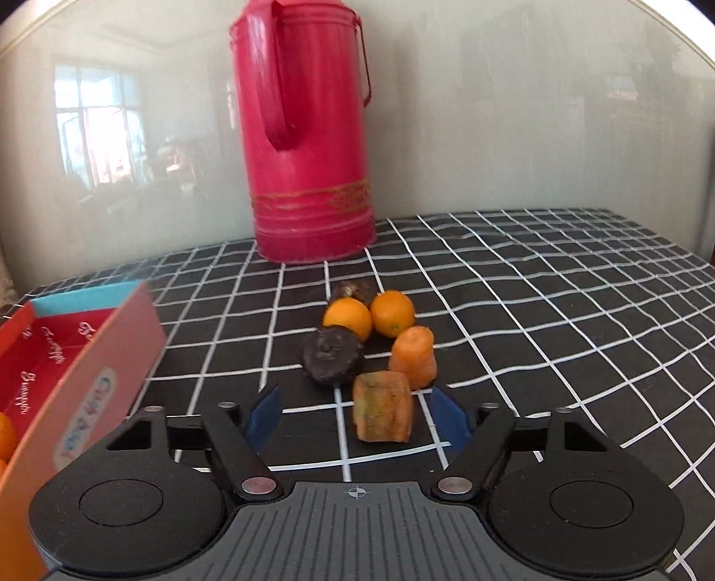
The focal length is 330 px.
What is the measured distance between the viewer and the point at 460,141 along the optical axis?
434 millimetres

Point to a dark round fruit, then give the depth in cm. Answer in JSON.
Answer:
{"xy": [332, 355], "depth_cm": 18.2}

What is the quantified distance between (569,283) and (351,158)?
25.0cm

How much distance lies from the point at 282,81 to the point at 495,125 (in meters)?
0.34

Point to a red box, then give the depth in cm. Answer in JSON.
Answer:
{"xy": [75, 389], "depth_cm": 12.4}

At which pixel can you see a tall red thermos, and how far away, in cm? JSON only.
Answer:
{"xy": [309, 133], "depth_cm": 28.3}

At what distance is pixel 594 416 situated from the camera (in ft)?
0.47

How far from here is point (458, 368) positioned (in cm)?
19.5

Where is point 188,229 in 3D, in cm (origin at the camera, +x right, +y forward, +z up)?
(-25.2, 44.5, 11.8)

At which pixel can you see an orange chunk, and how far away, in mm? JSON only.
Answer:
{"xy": [413, 357], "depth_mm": 172}

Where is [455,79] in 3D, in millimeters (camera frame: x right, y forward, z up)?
(142, 386, 333)

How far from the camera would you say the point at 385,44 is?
1.159 ft

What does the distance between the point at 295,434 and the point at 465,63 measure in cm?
51.3

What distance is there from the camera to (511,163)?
0.46m

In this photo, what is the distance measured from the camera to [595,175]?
0.47 m

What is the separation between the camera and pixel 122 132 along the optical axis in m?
0.35

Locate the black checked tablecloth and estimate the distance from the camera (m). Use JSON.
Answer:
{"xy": [536, 286], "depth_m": 0.269}

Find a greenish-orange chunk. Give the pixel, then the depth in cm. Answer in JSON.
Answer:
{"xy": [382, 413], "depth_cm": 14.1}

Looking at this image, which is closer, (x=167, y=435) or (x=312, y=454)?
(x=167, y=435)

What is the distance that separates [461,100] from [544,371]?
0.41 m

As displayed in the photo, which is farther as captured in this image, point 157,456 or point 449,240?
point 449,240

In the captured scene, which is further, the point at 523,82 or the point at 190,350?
the point at 523,82

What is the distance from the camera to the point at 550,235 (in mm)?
374
